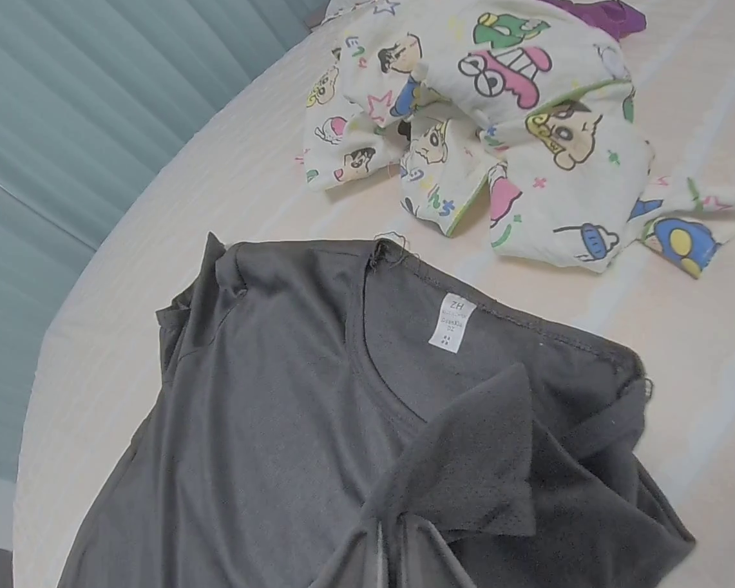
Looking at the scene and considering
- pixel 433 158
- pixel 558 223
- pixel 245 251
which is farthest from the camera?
pixel 245 251

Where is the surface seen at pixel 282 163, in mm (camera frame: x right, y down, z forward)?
(-112, -175, 434)

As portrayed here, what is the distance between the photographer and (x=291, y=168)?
410 millimetres

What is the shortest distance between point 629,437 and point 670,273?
0.096 m

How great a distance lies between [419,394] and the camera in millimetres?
170

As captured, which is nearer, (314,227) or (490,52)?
(490,52)

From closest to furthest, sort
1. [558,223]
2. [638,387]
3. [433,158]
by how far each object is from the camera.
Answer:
1. [638,387]
2. [558,223]
3. [433,158]

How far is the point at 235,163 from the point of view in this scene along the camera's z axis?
1.805 ft

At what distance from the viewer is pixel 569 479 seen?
0.314 feet

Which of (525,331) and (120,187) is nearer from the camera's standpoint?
(525,331)

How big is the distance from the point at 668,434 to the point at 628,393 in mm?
31

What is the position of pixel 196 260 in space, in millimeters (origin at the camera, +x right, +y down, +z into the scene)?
(-222, -48, 413)

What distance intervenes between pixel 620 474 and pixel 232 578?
21.8 cm

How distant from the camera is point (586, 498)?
8.9 centimetres

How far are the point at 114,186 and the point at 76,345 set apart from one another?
0.848m

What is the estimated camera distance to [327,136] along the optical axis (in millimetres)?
317

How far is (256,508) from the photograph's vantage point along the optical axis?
0.571 feet

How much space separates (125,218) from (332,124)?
96.3 centimetres

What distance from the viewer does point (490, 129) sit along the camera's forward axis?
173 mm

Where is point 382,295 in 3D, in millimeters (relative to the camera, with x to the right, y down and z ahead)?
(10, 1, 219)

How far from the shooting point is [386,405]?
172mm

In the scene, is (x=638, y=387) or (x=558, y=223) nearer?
(x=638, y=387)

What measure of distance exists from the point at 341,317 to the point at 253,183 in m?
0.315
